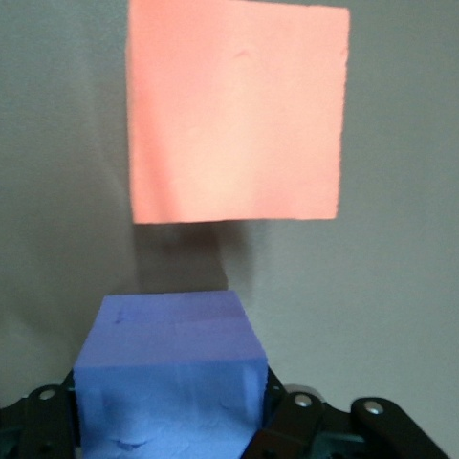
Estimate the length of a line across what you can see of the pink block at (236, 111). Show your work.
Physical span ≈ 6.1 cm
Opposite edges: (128, 111), (342, 111)
Span in pixels = 342 - 128 = 214 px
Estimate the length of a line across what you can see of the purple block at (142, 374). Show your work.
Physical span ≈ 5.8 cm
Opposite edges: (74, 374), (266, 374)
Span in pixels = 266 - 74 = 192 px
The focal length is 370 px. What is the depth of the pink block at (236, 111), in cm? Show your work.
Distance = focal length * physical span / span in pixels = 370 * 6.1 / 214 = 10.5 cm
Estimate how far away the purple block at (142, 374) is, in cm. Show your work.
Distance = focal length * physical span / span in pixels = 370 * 5.8 / 192 = 11.2 cm
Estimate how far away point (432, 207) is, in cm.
18.9
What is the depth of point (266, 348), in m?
0.186
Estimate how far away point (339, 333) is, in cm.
19.3
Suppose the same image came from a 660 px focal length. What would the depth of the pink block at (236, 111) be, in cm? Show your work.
Distance = focal length * physical span / span in pixels = 660 * 6.1 / 214 = 18.8 cm
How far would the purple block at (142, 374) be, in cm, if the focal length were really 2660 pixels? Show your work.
Distance = focal length * physical span / span in pixels = 2660 * 5.8 / 192 = 80.4 cm
